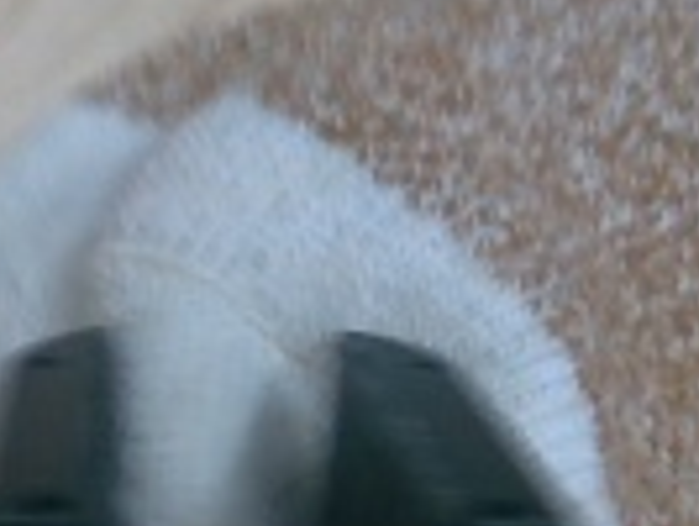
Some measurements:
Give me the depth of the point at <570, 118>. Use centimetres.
14.7 centimetres
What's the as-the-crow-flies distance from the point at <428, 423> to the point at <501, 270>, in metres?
0.041 metres
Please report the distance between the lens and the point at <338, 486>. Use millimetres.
93 millimetres
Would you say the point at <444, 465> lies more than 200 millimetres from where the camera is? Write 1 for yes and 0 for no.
0
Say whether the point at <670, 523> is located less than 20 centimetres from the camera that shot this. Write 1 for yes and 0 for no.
1
